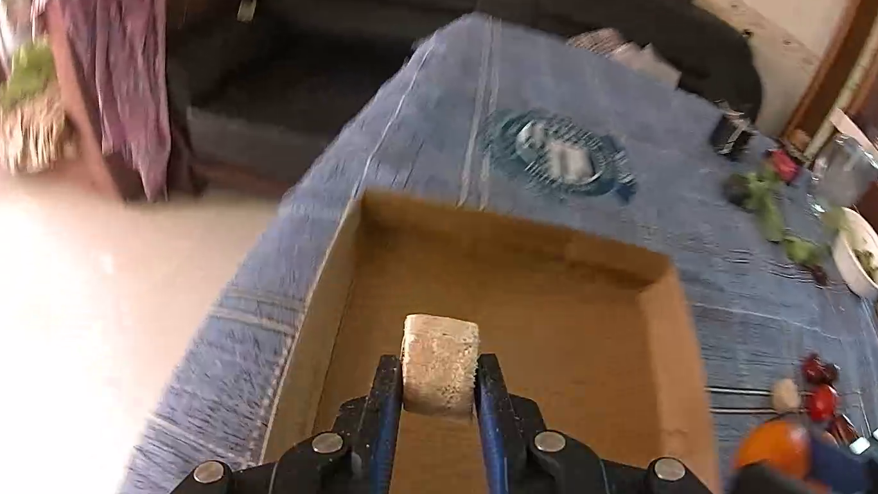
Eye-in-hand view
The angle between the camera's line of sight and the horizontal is 50 degrees.
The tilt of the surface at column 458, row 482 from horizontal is 1 degree.
